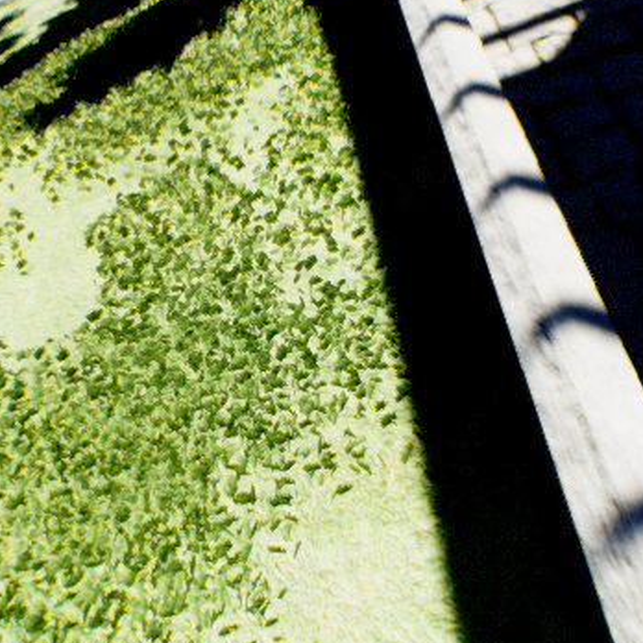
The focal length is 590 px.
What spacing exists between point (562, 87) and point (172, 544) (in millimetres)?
4050

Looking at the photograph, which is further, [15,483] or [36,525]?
[15,483]

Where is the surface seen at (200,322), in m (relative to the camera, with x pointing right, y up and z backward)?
(-0.92, -0.01, -4.35)

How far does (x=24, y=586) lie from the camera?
11.1 feet

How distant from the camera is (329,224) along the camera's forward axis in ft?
15.1

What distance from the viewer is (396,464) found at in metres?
3.24

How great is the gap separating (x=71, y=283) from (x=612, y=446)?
15.4 feet

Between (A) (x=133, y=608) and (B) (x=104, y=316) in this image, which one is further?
(B) (x=104, y=316)

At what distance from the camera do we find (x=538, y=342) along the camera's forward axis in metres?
2.42

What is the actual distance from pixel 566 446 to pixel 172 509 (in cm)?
223

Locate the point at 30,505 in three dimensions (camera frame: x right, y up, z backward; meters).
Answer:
(-1.99, -1.25, -3.83)

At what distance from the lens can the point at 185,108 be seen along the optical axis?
6.80 metres

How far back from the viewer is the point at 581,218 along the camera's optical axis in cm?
372

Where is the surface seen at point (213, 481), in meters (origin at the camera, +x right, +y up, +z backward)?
(-0.65, -0.95, -3.44)

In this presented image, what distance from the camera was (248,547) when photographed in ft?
10.4

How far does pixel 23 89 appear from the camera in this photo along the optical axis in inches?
389

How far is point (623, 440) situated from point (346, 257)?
8.18ft

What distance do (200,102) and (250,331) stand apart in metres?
3.90

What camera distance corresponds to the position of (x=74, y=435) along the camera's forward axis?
402 cm

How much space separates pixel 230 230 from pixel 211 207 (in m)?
0.40

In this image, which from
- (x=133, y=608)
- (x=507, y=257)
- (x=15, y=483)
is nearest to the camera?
(x=507, y=257)

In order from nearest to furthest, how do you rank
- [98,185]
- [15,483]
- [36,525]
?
[36,525] < [15,483] < [98,185]

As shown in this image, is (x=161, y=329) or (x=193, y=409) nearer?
(x=193, y=409)
